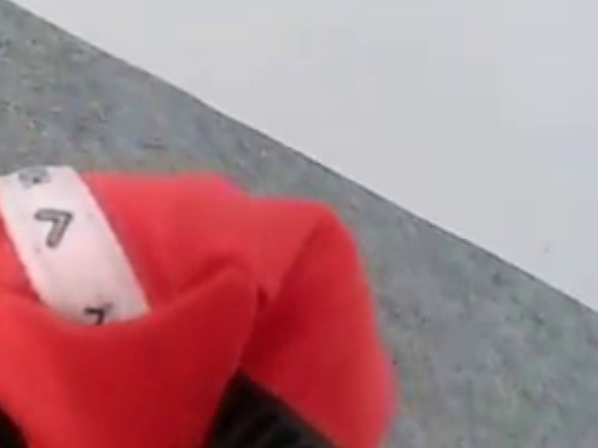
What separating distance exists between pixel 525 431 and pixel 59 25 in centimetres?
29.6

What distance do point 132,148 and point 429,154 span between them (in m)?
0.146

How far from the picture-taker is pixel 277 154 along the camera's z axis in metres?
0.499

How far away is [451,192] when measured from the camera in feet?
1.691

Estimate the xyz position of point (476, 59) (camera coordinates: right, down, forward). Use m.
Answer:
(0.077, -0.073, 0.450)

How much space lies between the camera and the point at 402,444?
0.463m

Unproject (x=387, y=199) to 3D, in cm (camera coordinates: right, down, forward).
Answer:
(4.5, -1.3, 52.4)

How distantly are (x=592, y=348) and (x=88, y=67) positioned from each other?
0.302m

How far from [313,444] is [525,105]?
14.86 inches

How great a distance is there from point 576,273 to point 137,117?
249 millimetres

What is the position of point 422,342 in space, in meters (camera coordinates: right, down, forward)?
(0.059, 0.057, 0.495)

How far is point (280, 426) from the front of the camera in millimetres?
113

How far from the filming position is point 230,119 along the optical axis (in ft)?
1.620

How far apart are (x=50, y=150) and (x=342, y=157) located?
0.496ft

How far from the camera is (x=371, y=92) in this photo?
0.473 metres

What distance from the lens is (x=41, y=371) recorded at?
0.109 metres

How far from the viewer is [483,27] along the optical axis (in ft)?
1.432

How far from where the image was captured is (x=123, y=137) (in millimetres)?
454
